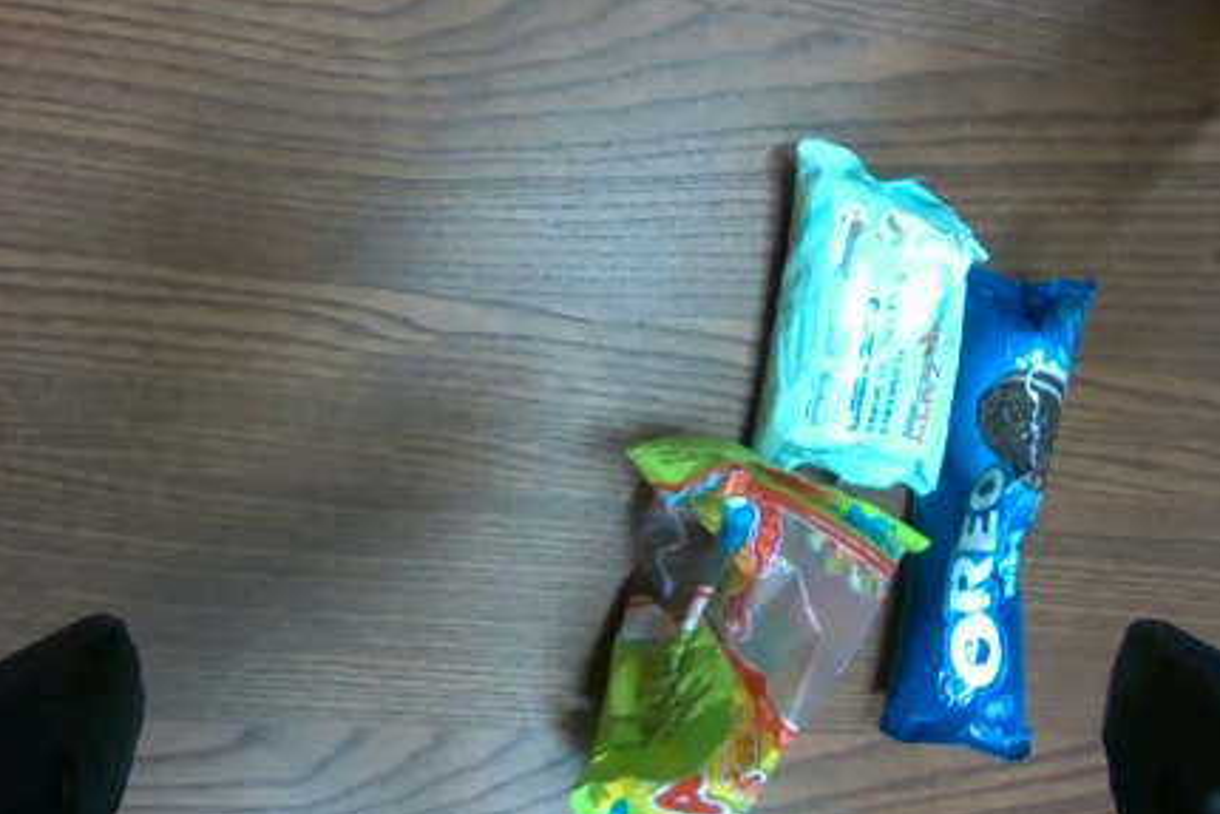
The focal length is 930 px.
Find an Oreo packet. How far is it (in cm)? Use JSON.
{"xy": [957, 673], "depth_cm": 35.2}
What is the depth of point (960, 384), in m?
0.351
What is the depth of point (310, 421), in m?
0.332
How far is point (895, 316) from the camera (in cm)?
33.8
